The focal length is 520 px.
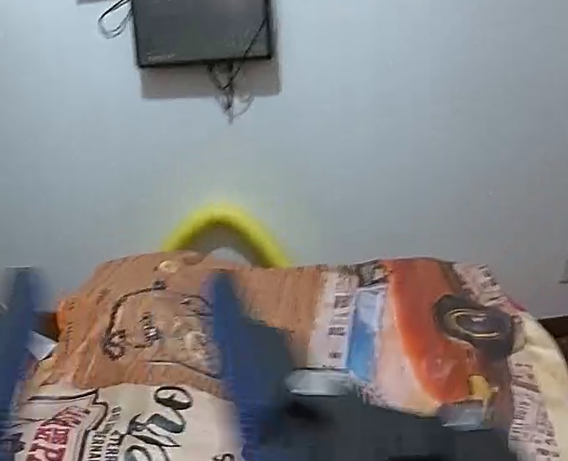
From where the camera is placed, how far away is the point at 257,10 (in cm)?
131.9

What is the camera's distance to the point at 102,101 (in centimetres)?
148.7

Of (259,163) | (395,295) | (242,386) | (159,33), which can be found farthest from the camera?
(259,163)

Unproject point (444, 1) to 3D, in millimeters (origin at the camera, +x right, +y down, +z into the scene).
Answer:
(510, -626, 1370)

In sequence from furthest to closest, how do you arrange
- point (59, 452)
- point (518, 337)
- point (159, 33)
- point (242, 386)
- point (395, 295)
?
point (159, 33)
point (395, 295)
point (518, 337)
point (59, 452)
point (242, 386)

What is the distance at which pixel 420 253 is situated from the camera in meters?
1.626

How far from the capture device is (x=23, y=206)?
1614mm

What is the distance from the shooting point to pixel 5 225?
1637 mm

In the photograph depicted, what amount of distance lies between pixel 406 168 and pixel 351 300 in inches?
28.99

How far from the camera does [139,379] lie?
65.0 cm

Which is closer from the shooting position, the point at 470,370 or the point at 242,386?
the point at 242,386

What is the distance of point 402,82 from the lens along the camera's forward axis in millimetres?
1453

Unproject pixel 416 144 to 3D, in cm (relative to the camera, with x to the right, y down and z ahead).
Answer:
(40.5, -23.8, 151.3)

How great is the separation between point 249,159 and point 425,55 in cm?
61.5

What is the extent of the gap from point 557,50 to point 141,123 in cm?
134.5

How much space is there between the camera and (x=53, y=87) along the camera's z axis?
1473 mm

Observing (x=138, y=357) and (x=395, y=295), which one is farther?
(x=395, y=295)

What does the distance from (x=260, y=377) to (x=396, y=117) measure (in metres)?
1.478

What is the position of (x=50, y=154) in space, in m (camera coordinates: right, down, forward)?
(-0.750, -0.243, 1.547)

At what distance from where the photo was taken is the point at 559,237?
1602mm

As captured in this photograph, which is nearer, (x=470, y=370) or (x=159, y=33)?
(x=470, y=370)

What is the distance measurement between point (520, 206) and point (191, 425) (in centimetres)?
136.0

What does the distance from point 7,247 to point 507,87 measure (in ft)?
5.782
